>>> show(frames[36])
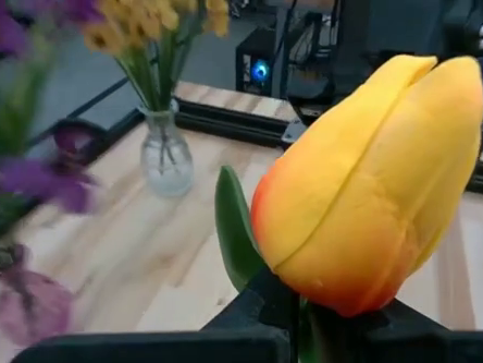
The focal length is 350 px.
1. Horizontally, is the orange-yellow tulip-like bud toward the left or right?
Right.
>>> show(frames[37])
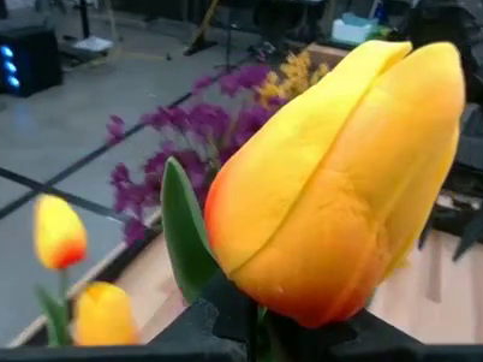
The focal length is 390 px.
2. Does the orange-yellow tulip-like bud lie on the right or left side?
Left.
